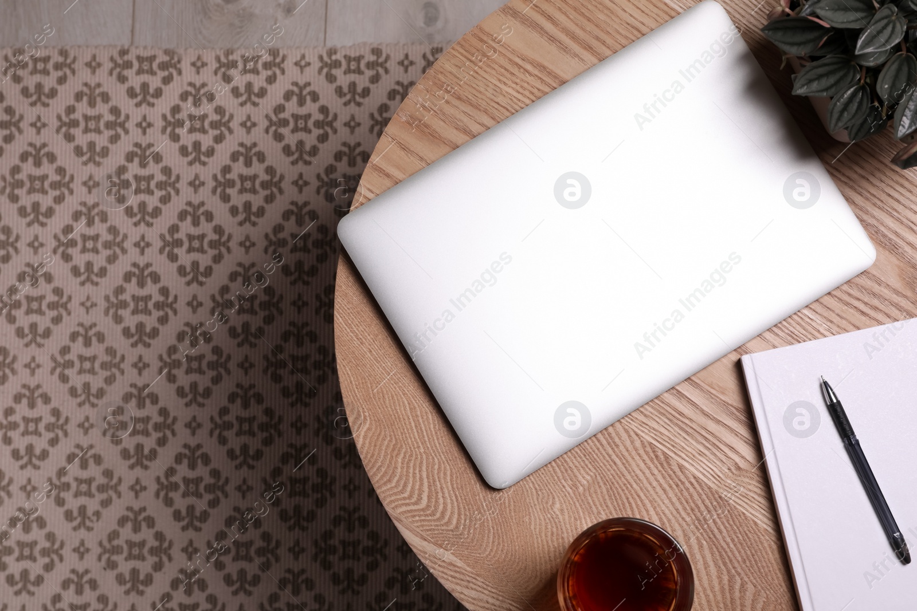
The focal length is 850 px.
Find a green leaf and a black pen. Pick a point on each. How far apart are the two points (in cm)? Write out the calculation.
Green leaf: at (796, 34), depth ≈ 56.6 cm
Black pen: at (866, 474), depth ≈ 59.6 cm
Difference in the image plane ≈ 30.6 cm
Depth difference = 59.6 - 56.6 = 3.0 cm
Straight-line distance = √(difference in the image plane² + depth difference²) = √(30.6² + 3.0²) = 30.7 cm
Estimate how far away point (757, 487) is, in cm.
61.6
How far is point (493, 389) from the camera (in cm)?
58.5
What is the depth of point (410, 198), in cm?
60.3
